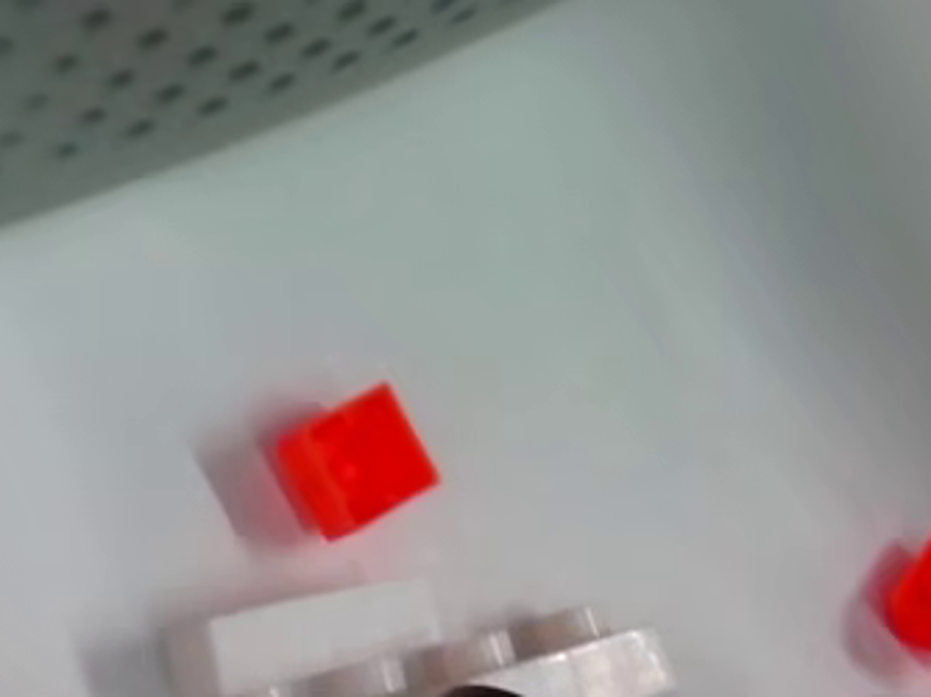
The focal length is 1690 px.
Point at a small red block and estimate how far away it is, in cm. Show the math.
Location: (358, 461)
Edges: (295, 497), (414, 430)
Size in pixels = √((414 - 295)² + (497 - 430)²) = 137 px
True size ≈ 1.9 cm
Distance from the camera = focal length × true size / size in pixels = 1690 × 1.9 / 137 = 23.4 cm
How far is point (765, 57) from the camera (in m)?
0.299
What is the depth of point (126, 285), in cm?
23.7
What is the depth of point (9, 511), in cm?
21.9
